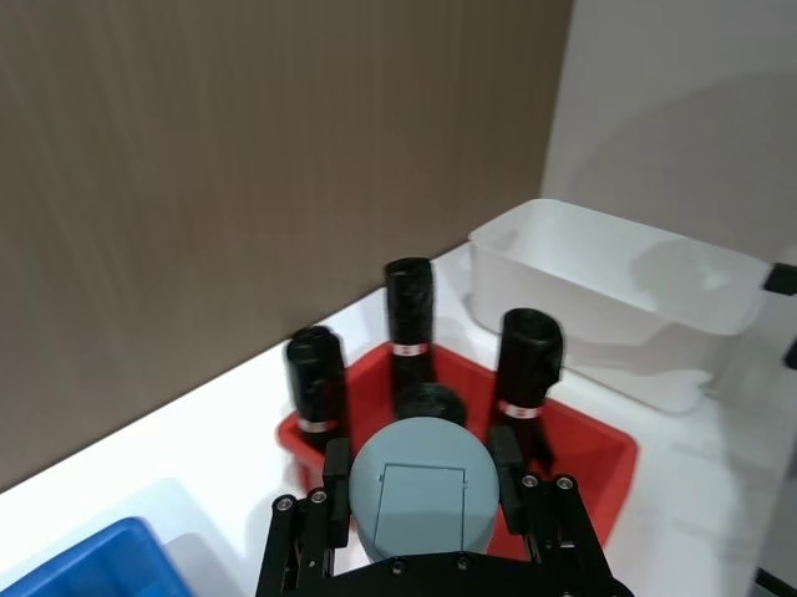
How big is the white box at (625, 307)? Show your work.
Physical size: about 26.6 cm
Endpoints: (473, 261), (733, 341)
Apparent size = sqrt((733 - 473)^2 + (341 - 261)^2) = 272 px
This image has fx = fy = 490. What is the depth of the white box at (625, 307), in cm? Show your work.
Depth = focal length * physical size / apparent size = 490 * 26.6 / 272 = 47.9 cm
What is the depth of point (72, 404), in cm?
43.2
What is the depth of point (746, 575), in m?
0.365
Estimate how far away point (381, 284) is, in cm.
70.6
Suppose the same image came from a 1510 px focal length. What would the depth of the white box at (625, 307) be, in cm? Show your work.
Depth = focal length * physical size / apparent size = 1510 * 26.6 / 272 = 147.7 cm
